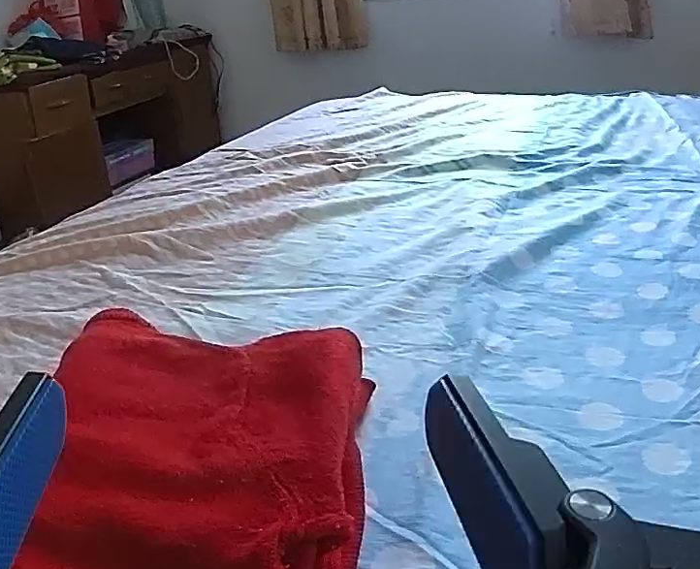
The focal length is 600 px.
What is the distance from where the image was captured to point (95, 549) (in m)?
0.209

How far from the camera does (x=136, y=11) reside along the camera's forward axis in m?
2.355

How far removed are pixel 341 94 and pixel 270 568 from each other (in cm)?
238.6

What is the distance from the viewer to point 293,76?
96.27 inches

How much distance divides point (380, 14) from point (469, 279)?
6.569ft

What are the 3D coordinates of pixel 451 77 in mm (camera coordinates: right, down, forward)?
(419, -799, 2234)

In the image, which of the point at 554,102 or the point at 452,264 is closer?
the point at 452,264

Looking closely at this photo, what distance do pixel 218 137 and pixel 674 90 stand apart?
6.437ft

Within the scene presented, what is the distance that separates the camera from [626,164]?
0.806 meters

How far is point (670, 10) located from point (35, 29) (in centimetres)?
241.2

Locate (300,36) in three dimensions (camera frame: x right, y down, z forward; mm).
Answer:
(-180, -997, 2260)

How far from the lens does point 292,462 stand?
0.853 feet

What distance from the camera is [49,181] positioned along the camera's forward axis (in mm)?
1727

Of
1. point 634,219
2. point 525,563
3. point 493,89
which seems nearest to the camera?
point 525,563

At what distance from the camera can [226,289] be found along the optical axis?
0.548 m

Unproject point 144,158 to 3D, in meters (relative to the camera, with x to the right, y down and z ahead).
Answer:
(-0.797, -0.491, 2.204)

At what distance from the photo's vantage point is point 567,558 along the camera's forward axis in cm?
8.3

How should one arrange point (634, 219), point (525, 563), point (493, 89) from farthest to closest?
point (493, 89) > point (634, 219) > point (525, 563)

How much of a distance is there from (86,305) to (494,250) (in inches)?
15.46

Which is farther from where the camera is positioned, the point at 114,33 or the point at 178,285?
the point at 114,33

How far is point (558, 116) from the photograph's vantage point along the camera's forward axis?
114.5 cm

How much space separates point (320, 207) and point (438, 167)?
22.6 cm

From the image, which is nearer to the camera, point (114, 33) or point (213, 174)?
point (213, 174)
